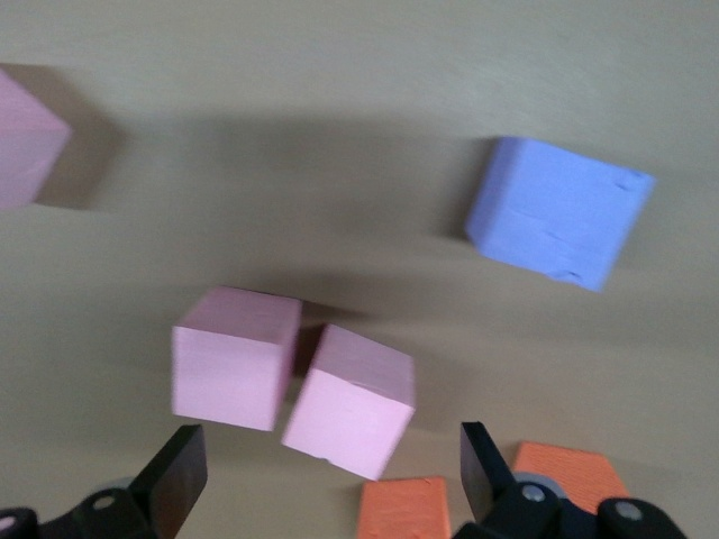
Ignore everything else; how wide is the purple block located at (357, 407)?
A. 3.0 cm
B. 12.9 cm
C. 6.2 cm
C

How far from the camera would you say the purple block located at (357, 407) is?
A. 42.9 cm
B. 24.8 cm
B

